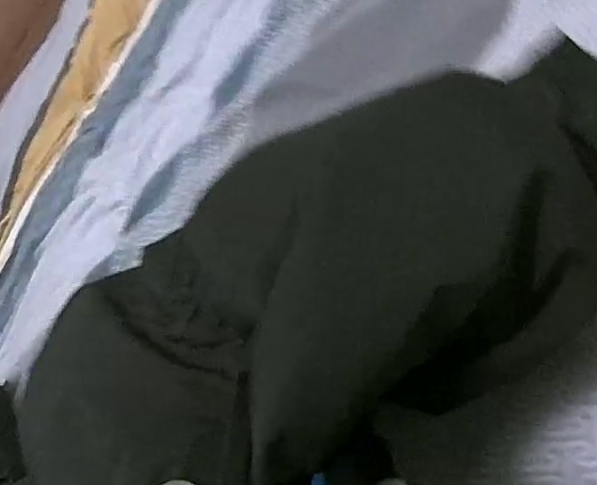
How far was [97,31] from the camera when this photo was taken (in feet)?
3.30

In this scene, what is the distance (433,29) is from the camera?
0.22 metres

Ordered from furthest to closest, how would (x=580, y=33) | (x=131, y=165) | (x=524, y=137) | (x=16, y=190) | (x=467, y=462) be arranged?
(x=16, y=190) → (x=131, y=165) → (x=580, y=33) → (x=467, y=462) → (x=524, y=137)

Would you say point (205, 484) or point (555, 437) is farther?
point (555, 437)

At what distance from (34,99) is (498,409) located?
121.2cm

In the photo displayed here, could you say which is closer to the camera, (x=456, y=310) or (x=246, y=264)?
(x=456, y=310)

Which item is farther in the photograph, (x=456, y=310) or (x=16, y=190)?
(x=16, y=190)

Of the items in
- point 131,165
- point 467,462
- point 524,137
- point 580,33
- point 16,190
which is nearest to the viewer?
point 524,137

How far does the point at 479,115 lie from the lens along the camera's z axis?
113 millimetres

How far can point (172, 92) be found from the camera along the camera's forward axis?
50.7 cm

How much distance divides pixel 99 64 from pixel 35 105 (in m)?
0.20

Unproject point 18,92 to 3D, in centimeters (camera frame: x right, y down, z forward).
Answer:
(-66.1, -35.6, 114.2)

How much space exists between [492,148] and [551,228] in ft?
0.07

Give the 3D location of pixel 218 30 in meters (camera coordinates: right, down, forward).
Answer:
(-0.075, -0.199, 0.483)

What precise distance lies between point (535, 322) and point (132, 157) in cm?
47.2

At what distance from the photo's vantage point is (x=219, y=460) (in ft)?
0.29

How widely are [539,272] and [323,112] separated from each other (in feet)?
0.59

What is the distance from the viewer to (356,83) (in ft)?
0.82

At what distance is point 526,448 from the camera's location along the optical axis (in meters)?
0.12

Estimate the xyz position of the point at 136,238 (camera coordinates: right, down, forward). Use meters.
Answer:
(-0.116, -0.003, 0.381)

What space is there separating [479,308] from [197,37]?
508 millimetres

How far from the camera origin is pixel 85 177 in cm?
66.3

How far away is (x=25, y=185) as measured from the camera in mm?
1058
